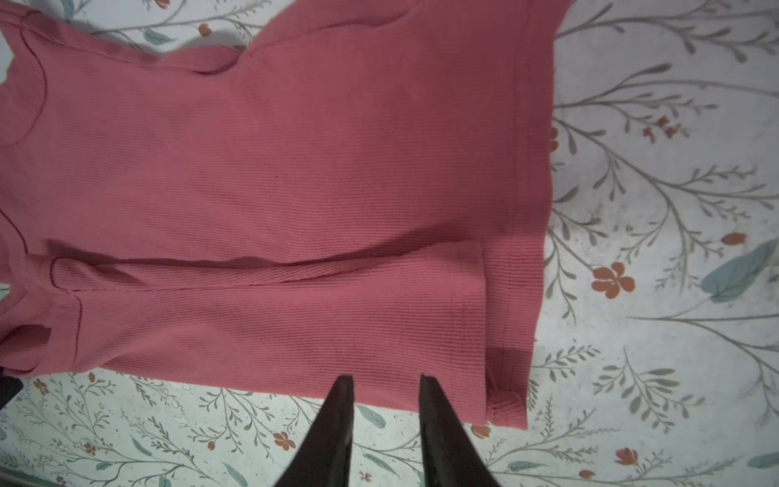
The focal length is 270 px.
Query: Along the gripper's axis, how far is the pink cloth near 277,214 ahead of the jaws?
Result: Around 8.8 cm forward.
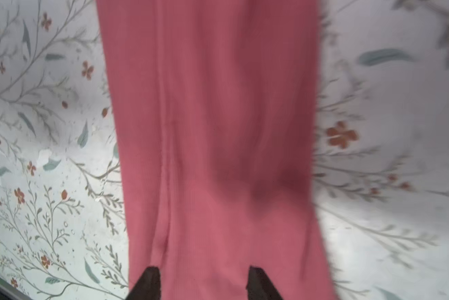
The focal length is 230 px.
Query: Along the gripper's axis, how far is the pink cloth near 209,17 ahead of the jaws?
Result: Around 9.1 cm forward.
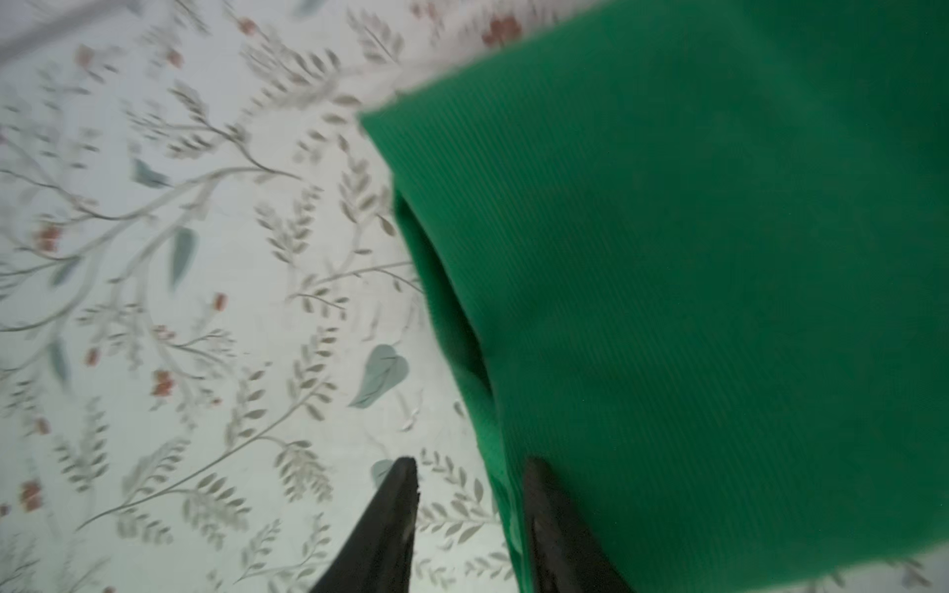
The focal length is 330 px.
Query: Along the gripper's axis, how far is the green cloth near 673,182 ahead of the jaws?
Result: Around 3.4 cm forward.
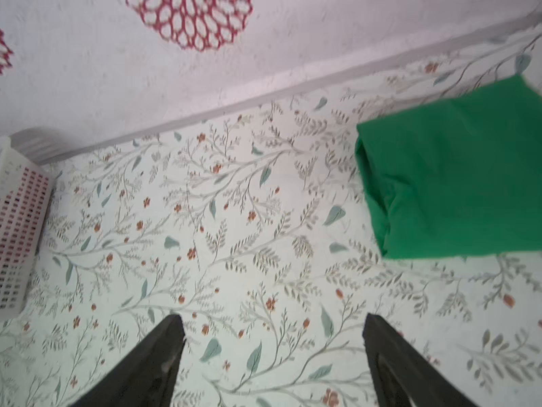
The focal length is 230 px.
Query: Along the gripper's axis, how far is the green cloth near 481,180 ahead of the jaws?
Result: Around 15.0 cm forward.
